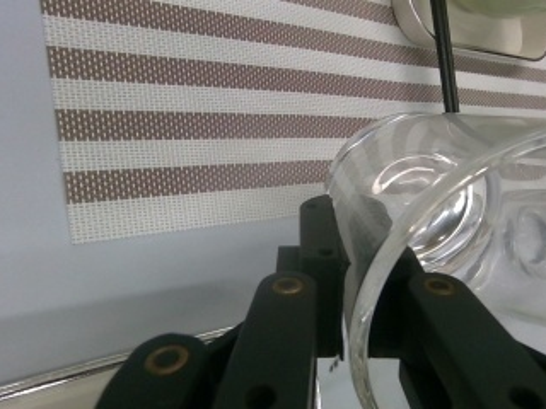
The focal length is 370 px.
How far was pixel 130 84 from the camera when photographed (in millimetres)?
149

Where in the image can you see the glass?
[490, 239]

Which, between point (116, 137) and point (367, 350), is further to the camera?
point (116, 137)

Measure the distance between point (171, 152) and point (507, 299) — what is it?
0.171 meters

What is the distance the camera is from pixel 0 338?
127 millimetres

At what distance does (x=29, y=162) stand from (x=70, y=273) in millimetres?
41

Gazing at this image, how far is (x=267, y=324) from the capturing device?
0.062 m

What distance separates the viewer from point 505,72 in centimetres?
26.2

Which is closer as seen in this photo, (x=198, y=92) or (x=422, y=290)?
(x=422, y=290)

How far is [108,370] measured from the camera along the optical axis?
5.48 inches

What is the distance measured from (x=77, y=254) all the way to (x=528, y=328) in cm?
20.2

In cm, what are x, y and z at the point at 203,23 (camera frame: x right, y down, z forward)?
(-3.0, -7.9, 16.3)

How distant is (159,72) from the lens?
0.154 meters

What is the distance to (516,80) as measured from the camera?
0.878 ft

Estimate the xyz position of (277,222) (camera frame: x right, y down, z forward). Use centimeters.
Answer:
(0.2, 0.8, 17.3)

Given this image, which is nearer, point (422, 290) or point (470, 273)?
point (422, 290)

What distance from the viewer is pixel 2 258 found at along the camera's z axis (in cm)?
12.9

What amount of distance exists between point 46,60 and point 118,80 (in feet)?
0.076
